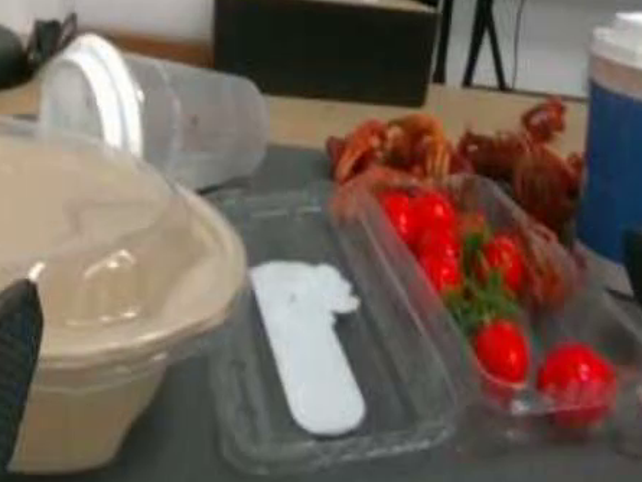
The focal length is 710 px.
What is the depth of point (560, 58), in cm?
276.9
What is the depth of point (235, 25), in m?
0.689
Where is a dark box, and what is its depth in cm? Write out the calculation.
Location: (300, 45)
Edge pixels: (214, 35), (431, 53)
Apparent size = √((431 - 214)² + (53 - 35)²) = 218 px
Actual size ≈ 21.9 cm
Depth = focal length × actual size / apparent size = 710 × 21.9 / 218 = 71.3 cm
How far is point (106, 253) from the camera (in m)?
0.245
